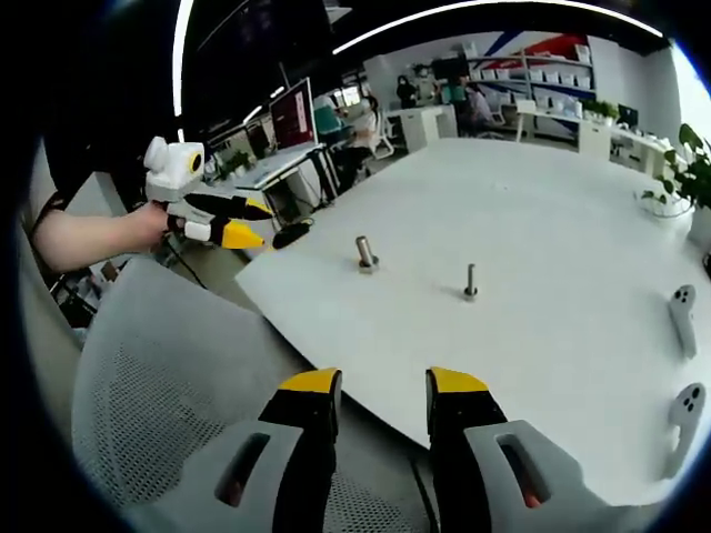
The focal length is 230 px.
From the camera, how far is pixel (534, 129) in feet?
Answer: About 11.0 ft
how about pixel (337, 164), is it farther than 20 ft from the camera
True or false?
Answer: False
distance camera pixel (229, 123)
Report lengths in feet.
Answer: About 12.3 ft
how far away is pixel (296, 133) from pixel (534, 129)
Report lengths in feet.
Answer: About 16.5 ft
